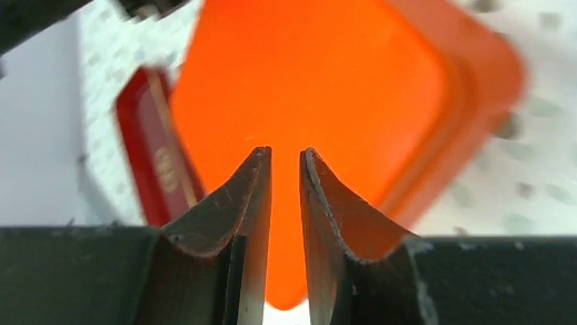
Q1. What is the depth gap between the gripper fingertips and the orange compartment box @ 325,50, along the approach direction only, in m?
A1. 0.069 m ahead.

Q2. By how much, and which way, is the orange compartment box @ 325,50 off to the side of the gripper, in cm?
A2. Approximately 1.9 cm to the right.

